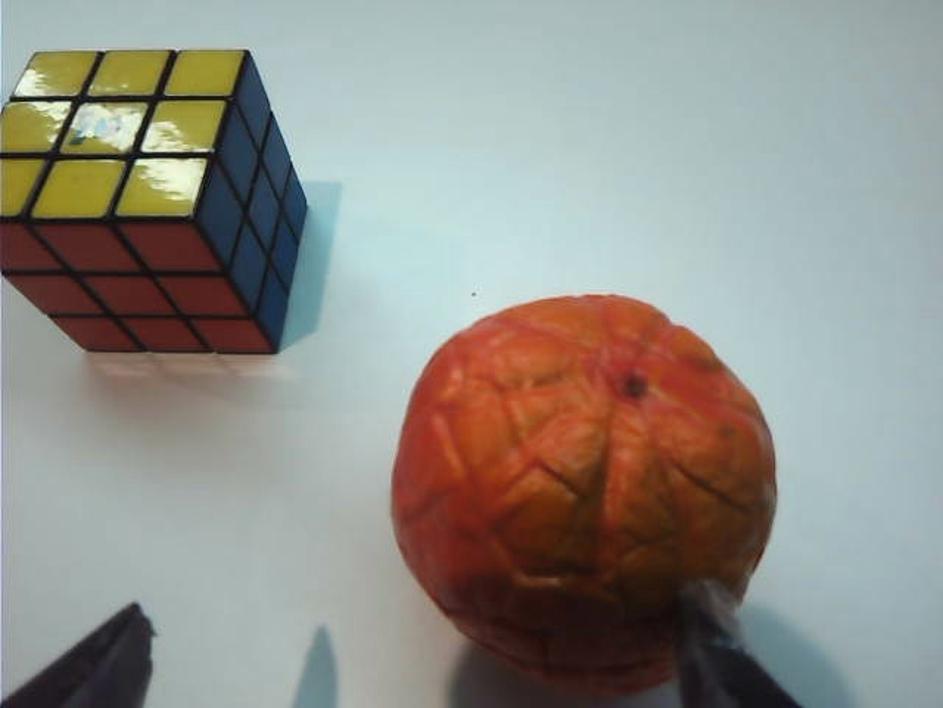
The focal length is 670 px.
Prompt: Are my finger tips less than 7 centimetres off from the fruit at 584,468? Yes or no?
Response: yes

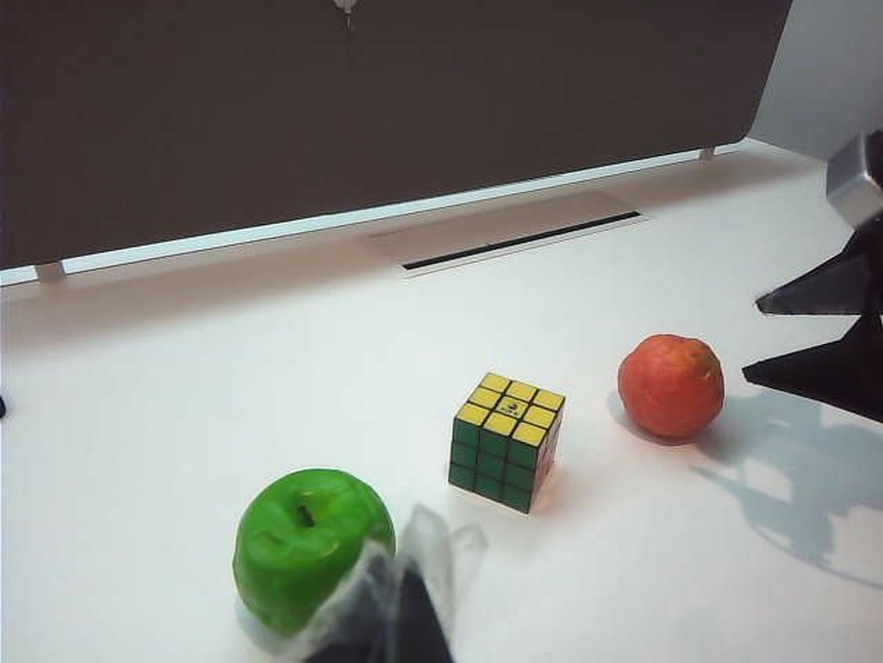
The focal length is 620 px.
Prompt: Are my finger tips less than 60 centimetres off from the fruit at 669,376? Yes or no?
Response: yes

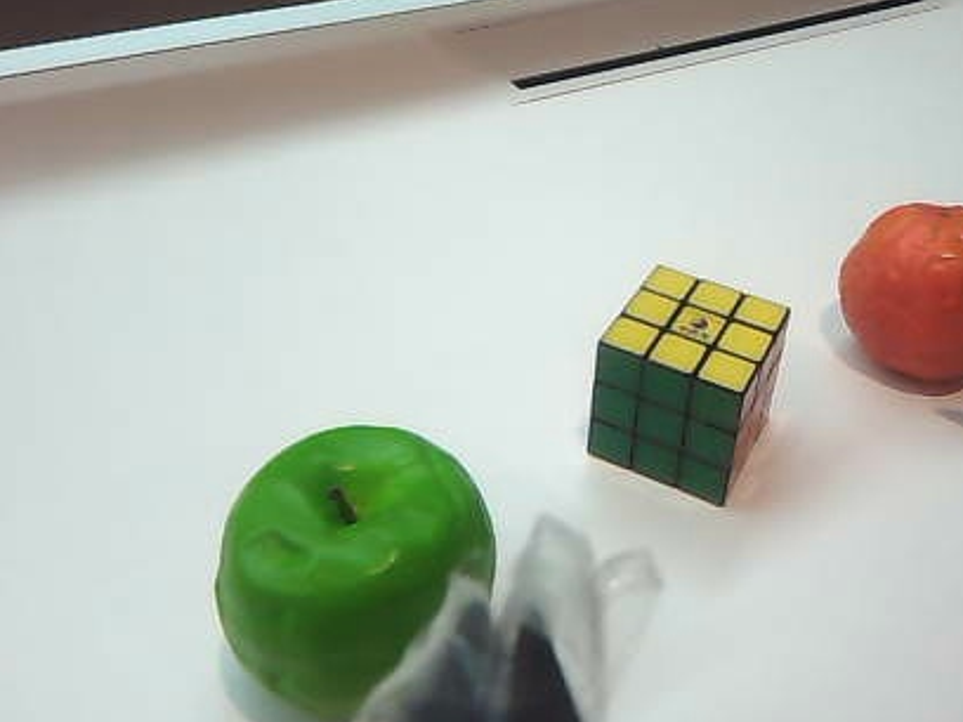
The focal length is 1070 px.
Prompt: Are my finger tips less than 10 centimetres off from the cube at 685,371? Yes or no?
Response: no

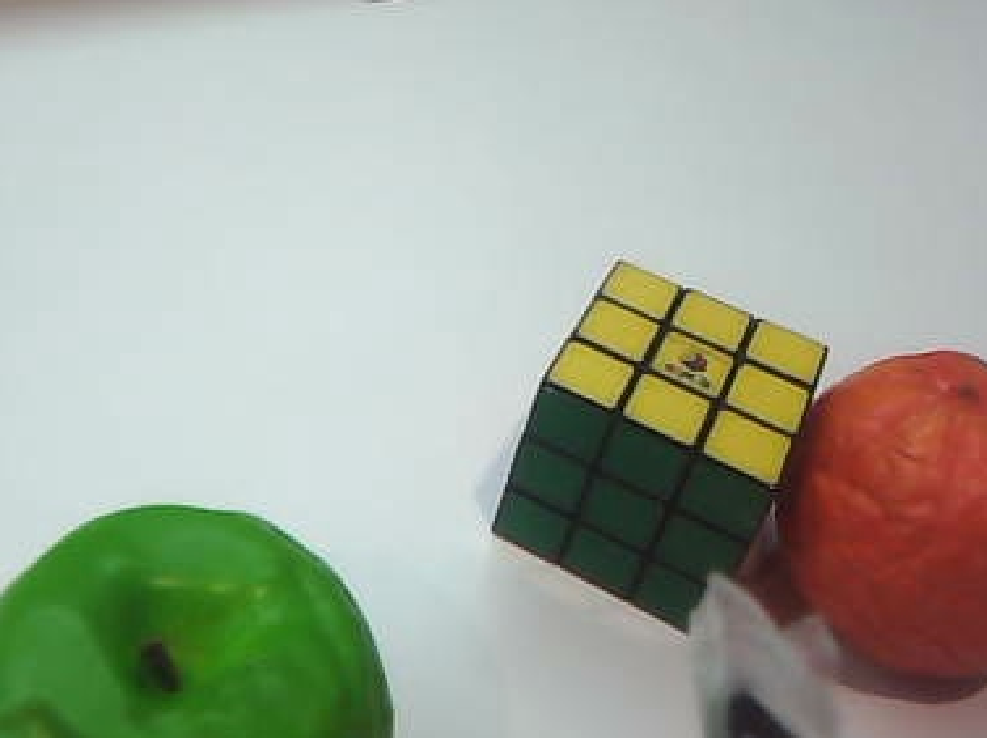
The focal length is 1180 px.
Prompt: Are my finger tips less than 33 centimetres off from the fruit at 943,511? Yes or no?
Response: yes

